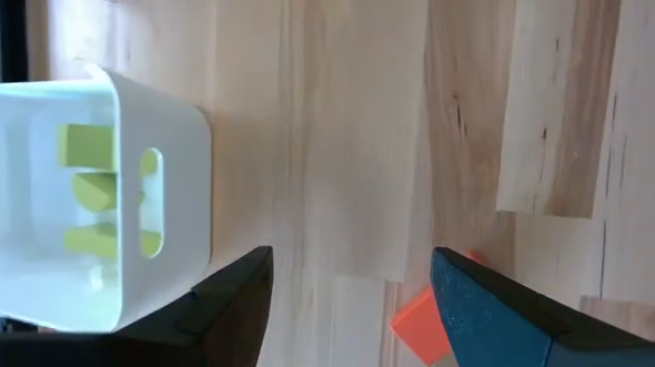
Does the white bin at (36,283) lie left or right of the jaws?
A) right
B) left
B
Estimate the left/right move needed to align the gripper with the green block at (87,238).
A) right by 17.6 cm
B) left by 17.6 cm
B
How far must I push the gripper forward so the fingertips line up with the green block at (87,238)?
A) 12.7 cm
B) 6.3 cm
A
How far does the arm still need to advance before the fingertips are even with the white bin?
A) 24.1 cm
B) 11.9 cm
B
The white bin: does the gripper go up or down in its camera picture to point straight at it?
A) down
B) up
A
